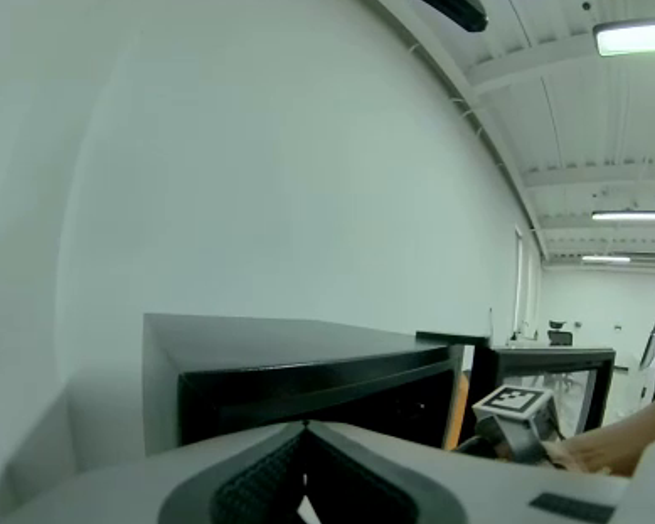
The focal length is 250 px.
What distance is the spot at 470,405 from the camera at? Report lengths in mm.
The spot at 470,405 sits about 297 mm away.
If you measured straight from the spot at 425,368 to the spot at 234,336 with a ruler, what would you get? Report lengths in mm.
Around 207 mm, point to point.
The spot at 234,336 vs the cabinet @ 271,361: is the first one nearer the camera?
nope
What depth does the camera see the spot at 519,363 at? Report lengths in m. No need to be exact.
Looks like 0.29 m.
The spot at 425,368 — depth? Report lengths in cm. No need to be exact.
Roughly 26 cm.
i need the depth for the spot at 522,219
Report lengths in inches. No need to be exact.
132 in from the camera.
